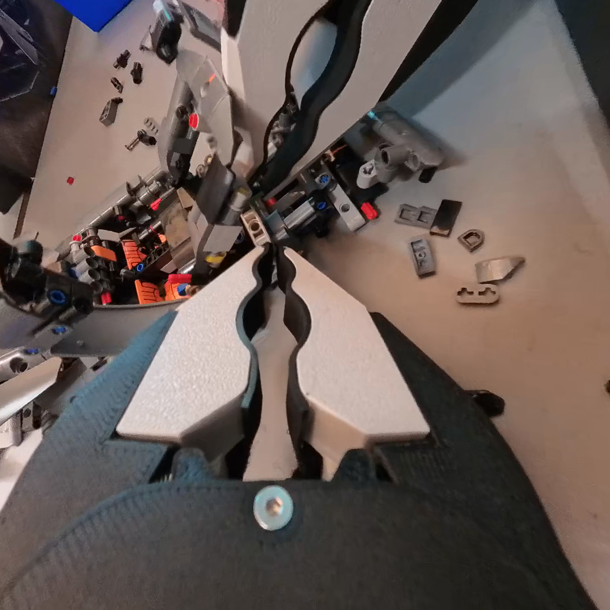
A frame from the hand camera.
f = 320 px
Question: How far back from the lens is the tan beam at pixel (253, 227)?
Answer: In this image, the depth of the tan beam at pixel (253, 227) is roughly 14.9 centimeters.

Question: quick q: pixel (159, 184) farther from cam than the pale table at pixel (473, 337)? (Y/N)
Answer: Y.

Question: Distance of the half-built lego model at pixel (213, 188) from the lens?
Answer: Measured from the camera, the half-built lego model at pixel (213, 188) is 12.3 centimeters away.

